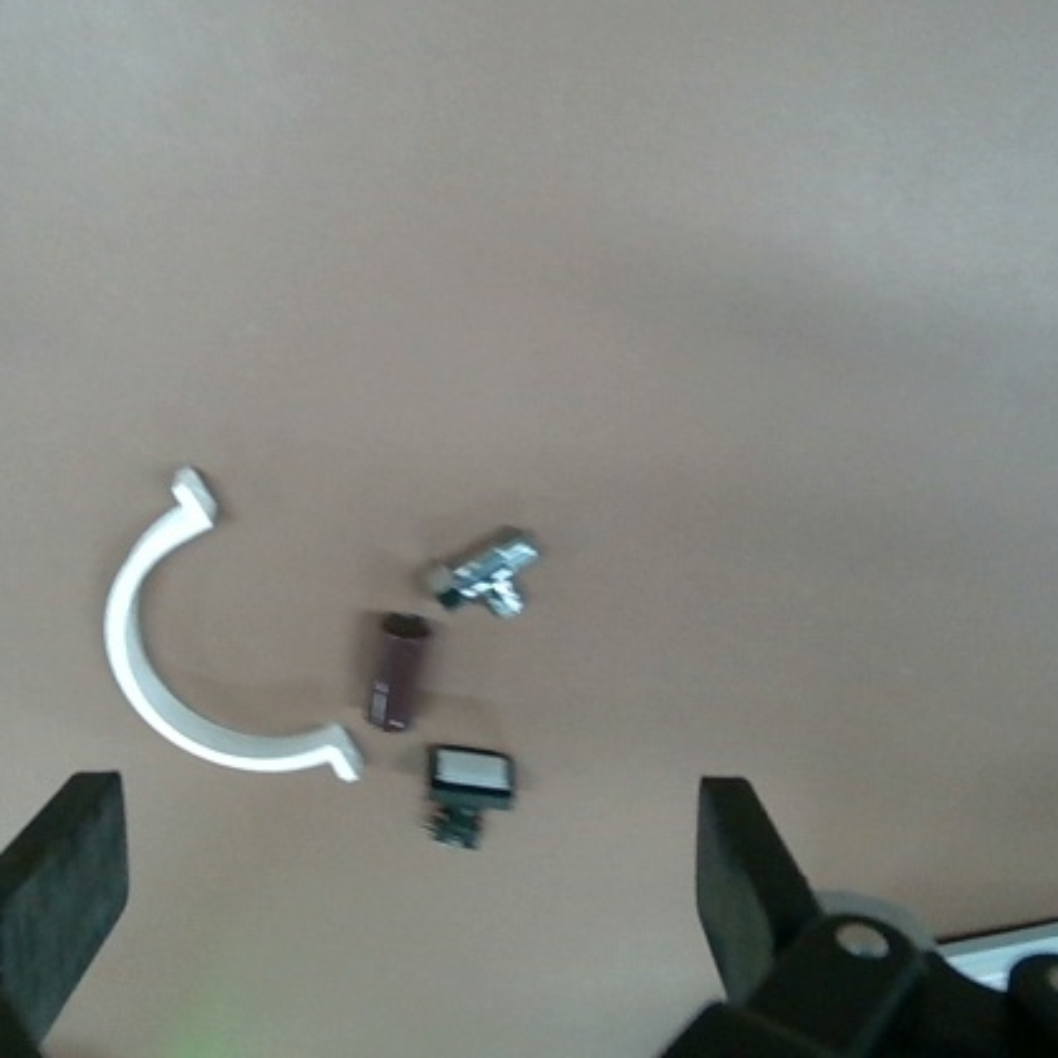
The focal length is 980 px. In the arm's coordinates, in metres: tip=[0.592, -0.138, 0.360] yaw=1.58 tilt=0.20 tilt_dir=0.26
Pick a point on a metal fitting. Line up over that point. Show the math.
Metal fitting: pixel (483, 571)
Where the gripper would land: (416, 392)
Gap right in the picture ≈ 0.033 m
Gap up in the picture ≈ -0.096 m
Picture right, in the arm's axes = (cos(yaw), sin(yaw)) = (cos(1.58), sin(1.58)) = (-0.009, 1.000)
Picture up, in the arm's axes = (-sin(yaw), cos(yaw)) = (-1.000, -0.009)
Move = gap right · picture right + gap up · picture up = 0.033 · (-0.009, 1.000) + (-0.096) · (-1.000, -0.009) = (0.096, 0.034) m
New position = tip + move = (0.592, -0.138) + (0.096, 0.034) = (0.688, -0.104) m
Length of the move = √(0.096² + 0.034²) = 0.102 m
Lined up to begin with (within 0.02 m)? 0.102 ≥ 0.02, so no
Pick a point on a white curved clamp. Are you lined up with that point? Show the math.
White curved clamp: pixel (208, 741)
Where the gripper would land: (416, 392)
Gap right in the picture ≈ -0.125 m
Gap up in the picture ≈ -0.196 m
Picture right, in the arm's axes = (cos(yaw), sin(yaw)) = (cos(1.58), sin(1.58)) = (-0.009, 1.000)
Picture up, in the arm's axes = (-sin(yaw), cos(yaw)) = (-1.000, -0.009)
Move = gap right · picture right + gap up · picture up = -0.125 · (-0.009, 1.000) + (-0.196) · (-1.000, -0.009) = (0.197, -0.123) m
New position = tip + move = (0.592, -0.138) + (0.197, -0.123) = (0.789, -0.261) m
Length of the move = √(0.197² + (-0.123)²) = 0.232 m
Lined up (within 0.02 m)? 0.232 ≥ 0.02, so no
